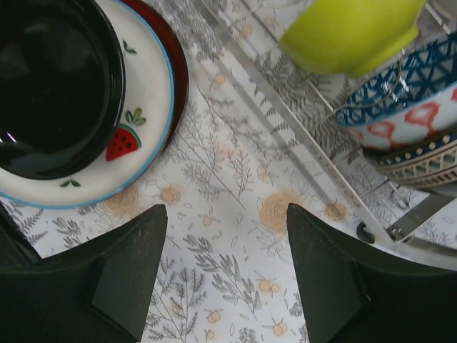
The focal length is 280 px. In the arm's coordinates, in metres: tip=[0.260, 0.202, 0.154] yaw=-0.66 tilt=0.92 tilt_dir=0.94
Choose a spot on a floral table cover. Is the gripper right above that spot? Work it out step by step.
Floral table cover: pixel (227, 178)
Going straight down, the gripper lands at: (232, 200)
Offset right in the picture ≈ -0.006 m
Offset up in the picture ≈ 0.023 m
Picture right, in the arm's axes = (cos(yaw), sin(yaw)) = (cos(-0.66), sin(-0.66)) = (0.790, -0.613)
Picture up, in the arm's axes = (-sin(yaw), cos(yaw)) = (0.613, 0.790)
Move = offset right · picture right + offset up · picture up = -0.006 · (0.790, -0.613) + 0.023 · (0.613, 0.790) = (0.009, 0.022) m
New position = tip + move = (0.260, 0.202) + (0.009, 0.022) = (0.269, 0.224) m
Distance to move = √(0.009² + 0.022²) = 0.024 m
Lined up (within 0.02 m)? 0.024 ≥ 0.02, so no
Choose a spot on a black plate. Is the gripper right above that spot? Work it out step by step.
Black plate: pixel (62, 71)
Going straight down, the gripper lands at: (232, 200)
Offset right in the picture ≈ -0.138 m
Offset up in the picture ≈ 0.107 m
Picture right, in the arm's axes = (cos(yaw), sin(yaw)) = (cos(-0.66), sin(-0.66)) = (0.790, -0.613)
Picture up, in the arm's axes = (-sin(yaw), cos(yaw)) = (0.613, 0.790)
Move = offset right · picture right + offset up · picture up = -0.138 · (0.790, -0.613) + 0.107 · (0.613, 0.790) = (-0.043, 0.169) m
New position = tip + move = (0.260, 0.202) + (-0.043, 0.169) = (0.217, 0.371) m
Distance to move = √((-0.043)² + 0.169²) = 0.174 m
Lined up (within 0.02 m)? 0.174 ≥ 0.02, so no
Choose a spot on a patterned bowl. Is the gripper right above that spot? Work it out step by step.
Patterned bowl: pixel (407, 94)
Going straight down, the gripper lands at: (232, 200)
Offset right in the picture ≈ 0.149 m
Offset up in the picture ≈ 0.093 m
Picture right, in the arm's axes = (cos(yaw), sin(yaw)) = (cos(-0.66), sin(-0.66)) = (0.790, -0.613)
Picture up, in the arm's axes = (-sin(yaw), cos(yaw)) = (0.613, 0.790)
Move = offset right · picture right + offset up · picture up = 0.149 · (0.790, -0.613) + 0.093 · (0.613, 0.790) = (0.175, -0.018) m
New position = tip + move = (0.260, 0.202) + (0.175, -0.018) = (0.435, 0.184) m
Distance to move = √(0.175² + (-0.018)²) = 0.176 m
Lined up (within 0.02 m)? 0.176 ≥ 0.02, so no
